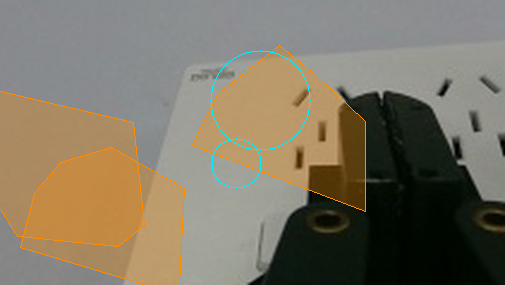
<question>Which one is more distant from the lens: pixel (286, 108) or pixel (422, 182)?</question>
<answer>Pixel (286, 108).</answer>
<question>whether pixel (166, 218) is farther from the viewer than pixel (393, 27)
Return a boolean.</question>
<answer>False</answer>
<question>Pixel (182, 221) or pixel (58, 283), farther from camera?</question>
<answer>Pixel (58, 283).</answer>
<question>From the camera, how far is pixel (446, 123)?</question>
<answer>Approximately 14.2 cm.</answer>
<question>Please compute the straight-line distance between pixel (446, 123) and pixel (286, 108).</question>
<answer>Approximately 4.8 cm.</answer>
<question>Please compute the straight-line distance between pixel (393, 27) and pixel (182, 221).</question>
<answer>Approximately 12.2 cm.</answer>
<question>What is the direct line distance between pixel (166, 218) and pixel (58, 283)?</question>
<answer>Approximately 4.7 cm.</answer>
